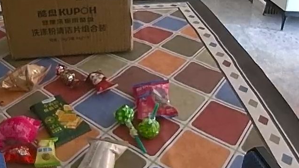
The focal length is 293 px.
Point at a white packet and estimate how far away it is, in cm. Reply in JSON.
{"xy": [97, 160], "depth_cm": 29.9}
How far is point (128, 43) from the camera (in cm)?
53.0
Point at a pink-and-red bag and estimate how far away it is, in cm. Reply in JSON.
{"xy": [152, 98], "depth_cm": 39.9}
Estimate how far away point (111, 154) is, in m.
0.309
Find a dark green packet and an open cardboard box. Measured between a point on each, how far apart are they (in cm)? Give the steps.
Dark green packet: at (62, 119), depth: about 37.7 cm
Open cardboard box: at (68, 15), depth: about 49.2 cm
Gap in the image plane: about 15.7 cm
Depth gap = 49.2 - 37.7 = 11.5 cm
Total distance = sqrt(gap in the image plane^2 + depth gap^2) = sqrt(15.7^2 + 11.5^2) = 19.5 cm
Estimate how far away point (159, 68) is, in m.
0.493
